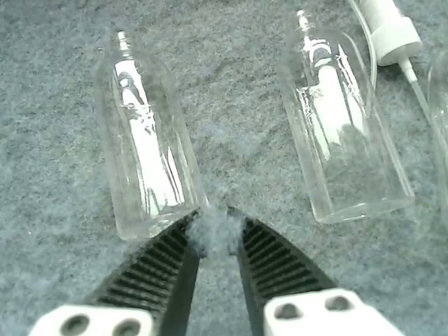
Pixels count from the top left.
- the uncapped bottle at pixel (143, 140) depth estimate: 14.8 cm.
- the surface at (384, 91) distance from viewpoint: 18.1 cm.
- front-most of the surface at (246, 22), the surface at (74, 310): The surface at (74, 310).
- the surface at (229, 320) distance to camera: 14.7 cm.
